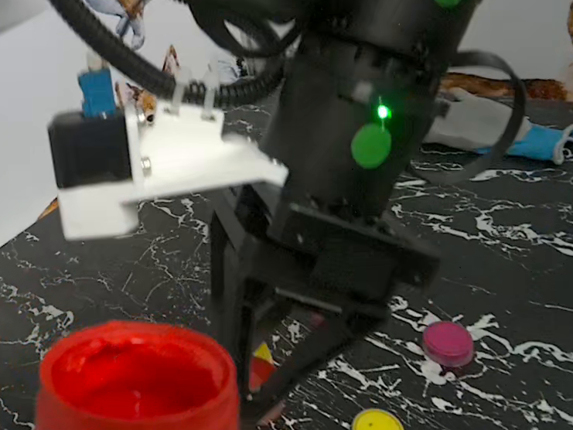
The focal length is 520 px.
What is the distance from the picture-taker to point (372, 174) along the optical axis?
0.661ft

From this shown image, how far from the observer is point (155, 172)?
18.8 centimetres

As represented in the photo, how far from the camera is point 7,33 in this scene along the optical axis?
0.626 meters

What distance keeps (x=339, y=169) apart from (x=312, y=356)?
0.241 feet

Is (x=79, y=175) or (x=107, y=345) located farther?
(x=79, y=175)

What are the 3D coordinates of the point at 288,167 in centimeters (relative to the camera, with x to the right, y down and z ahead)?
(-0.1, -1.7, 20.4)

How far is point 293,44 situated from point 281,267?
76mm

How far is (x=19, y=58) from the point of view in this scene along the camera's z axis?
0.648 m

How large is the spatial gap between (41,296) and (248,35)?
0.463 metres

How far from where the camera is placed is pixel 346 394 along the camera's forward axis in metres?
0.435

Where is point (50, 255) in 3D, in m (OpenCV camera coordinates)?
(-0.298, 0.050, 0.610)

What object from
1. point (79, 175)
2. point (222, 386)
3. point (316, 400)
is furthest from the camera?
point (316, 400)

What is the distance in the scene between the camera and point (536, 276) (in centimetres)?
51.7

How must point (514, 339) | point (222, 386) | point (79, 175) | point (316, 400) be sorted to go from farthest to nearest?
point (514, 339) → point (316, 400) → point (79, 175) → point (222, 386)

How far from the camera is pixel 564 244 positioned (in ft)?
1.783

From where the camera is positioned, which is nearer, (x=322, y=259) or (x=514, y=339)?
(x=322, y=259)

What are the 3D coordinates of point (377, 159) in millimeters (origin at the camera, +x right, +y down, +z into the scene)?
(29, -19, 200)

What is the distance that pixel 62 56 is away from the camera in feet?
2.301

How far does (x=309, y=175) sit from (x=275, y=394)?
93 millimetres

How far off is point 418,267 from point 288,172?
55 mm

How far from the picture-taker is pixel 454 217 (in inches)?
23.20

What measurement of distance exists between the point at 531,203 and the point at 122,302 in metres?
0.418
